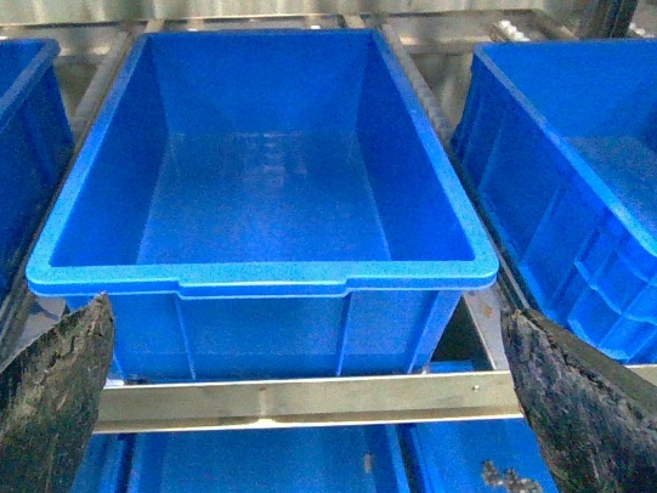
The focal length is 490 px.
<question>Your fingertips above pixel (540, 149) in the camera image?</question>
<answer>No.</answer>
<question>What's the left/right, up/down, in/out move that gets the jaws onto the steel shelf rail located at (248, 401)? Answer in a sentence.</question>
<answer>For the jaws to reach the steel shelf rail located at (248, 401), they need to travel 2.6cm left, 28.4cm down and 20.7cm forward.</answer>
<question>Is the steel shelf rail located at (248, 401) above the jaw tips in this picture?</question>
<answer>No.</answer>
